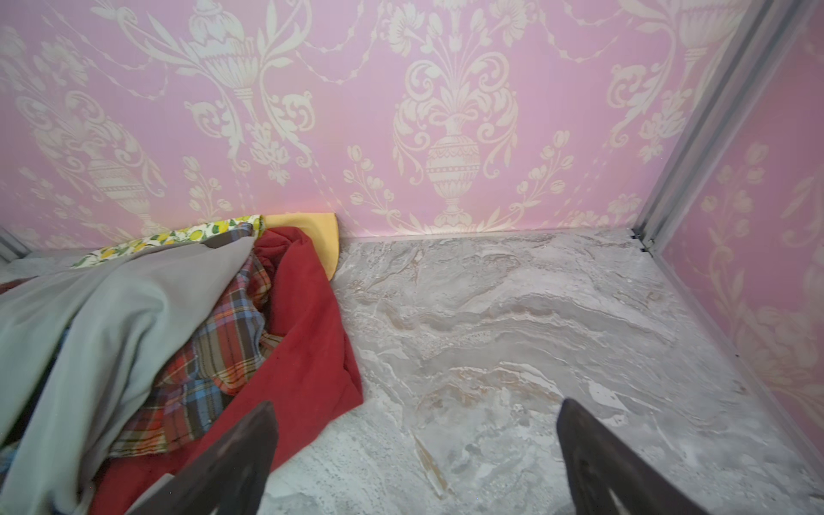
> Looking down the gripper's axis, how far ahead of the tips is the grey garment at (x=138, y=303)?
Around 15.5 cm.
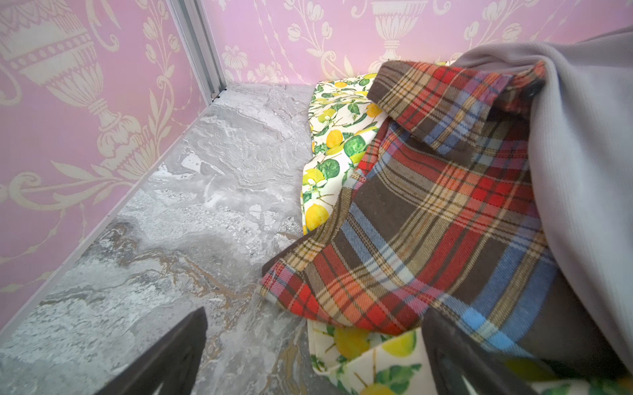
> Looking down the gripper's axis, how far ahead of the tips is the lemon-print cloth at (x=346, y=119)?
Around 19.0 cm.
